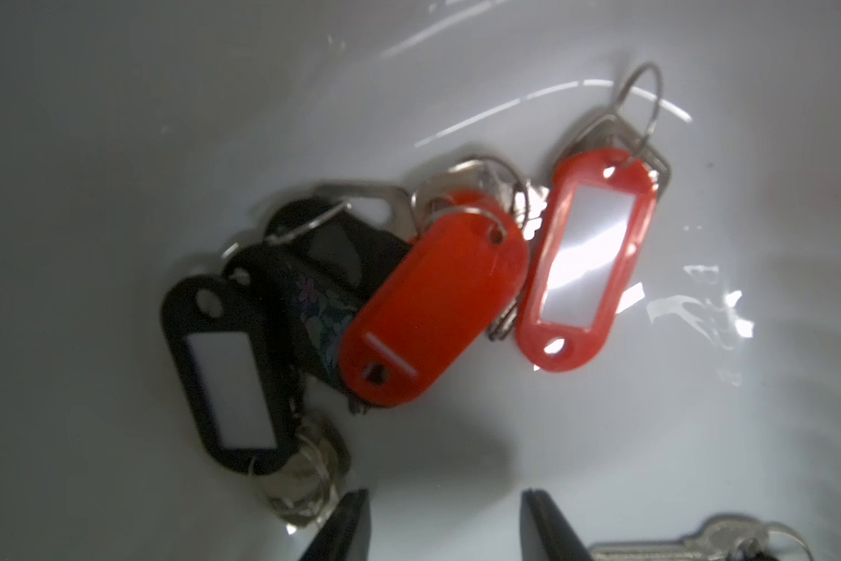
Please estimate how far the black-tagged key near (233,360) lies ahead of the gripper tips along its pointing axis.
Roughly 1.4 cm.
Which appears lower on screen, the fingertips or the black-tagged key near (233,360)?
The fingertips.
